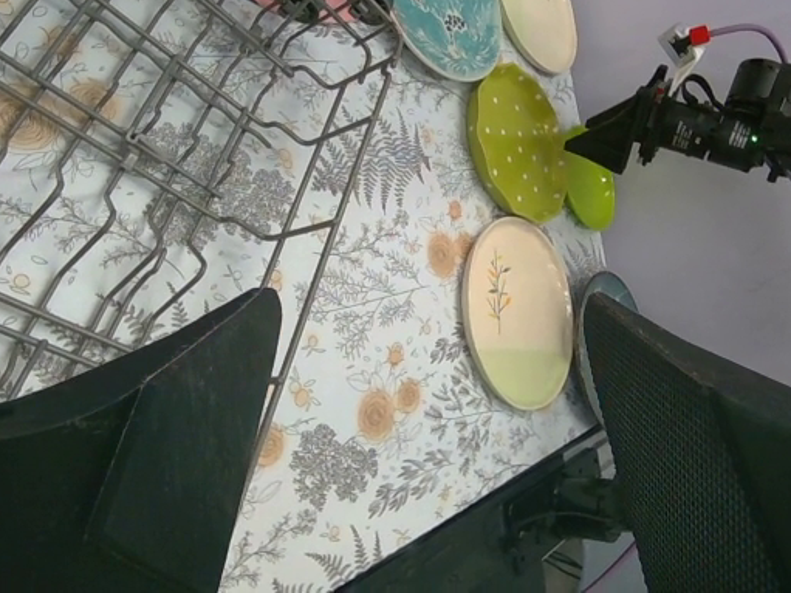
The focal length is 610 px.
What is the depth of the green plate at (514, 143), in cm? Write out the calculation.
Actual size ≈ 18.7 cm
Edges: (492, 72), (542, 222)
Size in pixels = √((542 - 492)² + (222 - 72)²) = 158 px
Distance = focal length · actual size / size in pixels = 610 · 18.7 / 158 = 72.2 cm
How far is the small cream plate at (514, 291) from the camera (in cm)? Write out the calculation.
Actual size ≈ 21.1 cm
Edges: (508, 217), (527, 409)
Size in pixels = √((527 - 508)² + (409 - 217)²) = 193 px
Distance = focal length · actual size / size in pixels = 610 · 21.1 / 193 = 66.7 cm
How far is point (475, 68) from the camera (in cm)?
66.8
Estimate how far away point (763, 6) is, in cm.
79.0
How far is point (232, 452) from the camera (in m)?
0.116
